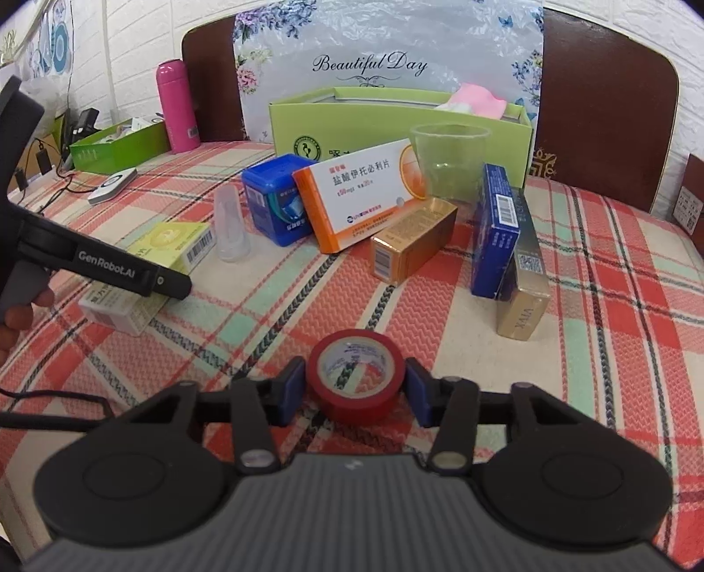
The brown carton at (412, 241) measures 3.6 centimetres across.
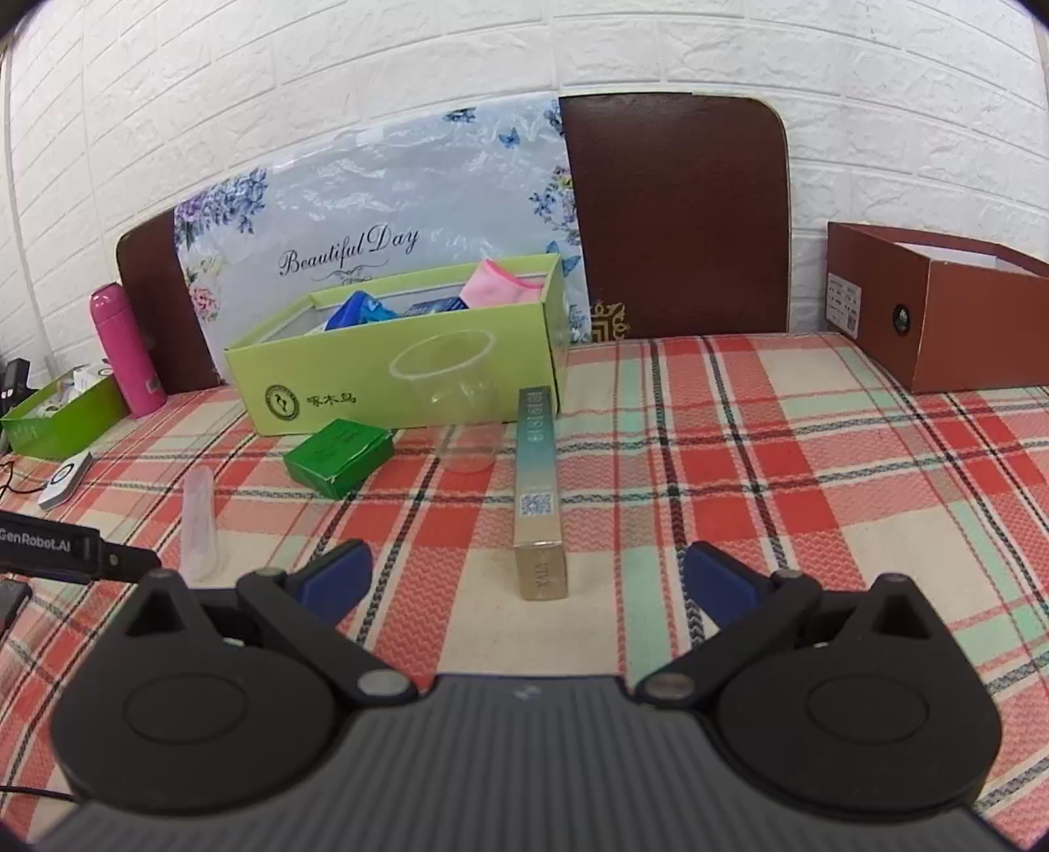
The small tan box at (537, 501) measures 2.0 centimetres across.
